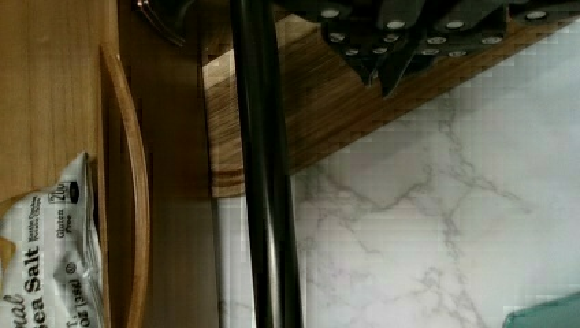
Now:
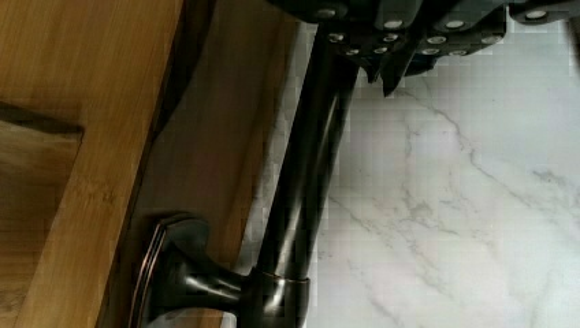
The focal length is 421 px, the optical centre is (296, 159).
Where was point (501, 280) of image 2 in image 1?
out of view
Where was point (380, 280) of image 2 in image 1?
out of view
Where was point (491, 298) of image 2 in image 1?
out of view
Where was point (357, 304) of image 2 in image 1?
out of view
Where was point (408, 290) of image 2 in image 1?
out of view
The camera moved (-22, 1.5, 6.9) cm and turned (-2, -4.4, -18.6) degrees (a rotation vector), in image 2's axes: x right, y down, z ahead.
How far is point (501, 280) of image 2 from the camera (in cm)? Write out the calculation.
In image 1: out of view, so can't triangulate
Estimated depth: about 22.7 cm
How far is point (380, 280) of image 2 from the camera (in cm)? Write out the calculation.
In image 1: out of view, so can't triangulate
Estimated depth: about 23.8 cm
